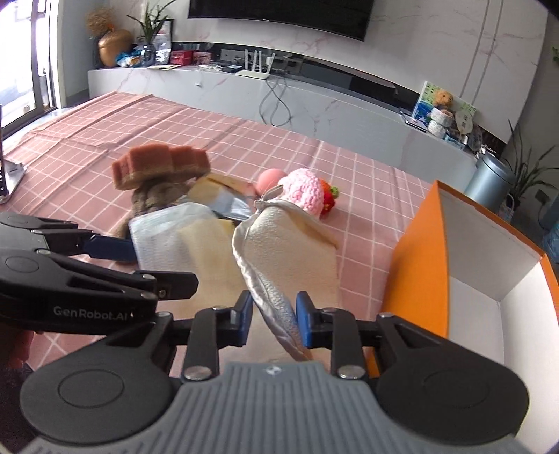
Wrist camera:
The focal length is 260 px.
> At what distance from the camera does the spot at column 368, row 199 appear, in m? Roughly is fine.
Approximately 0.41 m.
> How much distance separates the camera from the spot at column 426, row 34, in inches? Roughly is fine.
Approximately 40 in.
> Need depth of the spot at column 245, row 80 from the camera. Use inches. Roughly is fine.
Approximately 54 in.
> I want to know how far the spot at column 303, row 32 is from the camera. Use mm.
Approximately 1287 mm.
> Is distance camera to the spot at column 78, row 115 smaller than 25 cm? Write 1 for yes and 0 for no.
0
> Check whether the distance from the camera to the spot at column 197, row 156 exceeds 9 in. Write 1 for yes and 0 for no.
1
